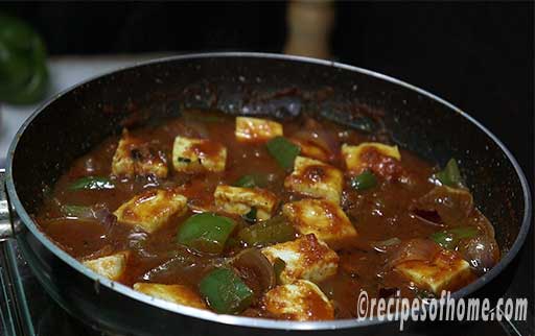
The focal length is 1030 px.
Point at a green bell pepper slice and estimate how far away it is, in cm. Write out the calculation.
Location: (206, 232)
Edges: (177, 236), (235, 226)
Apparent size = sqrt((235 - 177)^2 + (236 - 226)^2) = 59 px
Physical size ≈ 2.8 cm
Distance from the camera = focal length * physical size / apparent size = 1030 * 2.8 / 59 = 48.9 cm
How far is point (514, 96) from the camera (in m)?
0.633
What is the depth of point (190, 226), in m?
0.486
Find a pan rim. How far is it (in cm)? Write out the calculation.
Location: (249, 319)
Edges: (10, 198), (529, 207)
Apparent size = sqrt((529 - 10)^2 + (207 - 198)^2) = 519 px
Physical size ≈ 20.0 cm
Distance from the camera = focal length * physical size / apparent size = 1030 * 20.0 / 519 = 39.7 cm
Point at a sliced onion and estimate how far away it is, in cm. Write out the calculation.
Location: (481, 244)
Edges: (477, 209), (482, 272)
Apparent size = sqrt((482 - 477)^2 + (272 - 209)^2) = 63 px
Physical size ≈ 3.1 cm
Distance from the camera = focal length * physical size / apparent size = 1030 * 3.1 / 63 = 50.7 cm
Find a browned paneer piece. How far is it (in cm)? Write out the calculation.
Location: (304, 259)
Edges: (262, 254), (338, 263)
Apparent size = sqrt((338 - 262)^2 + (263 - 254)^2) = 77 px
Physical size ≈ 3.4 cm
Distance from the camera = focal length * physical size / apparent size = 1030 * 3.4 / 77 = 45.5 cm
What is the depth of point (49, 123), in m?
0.519
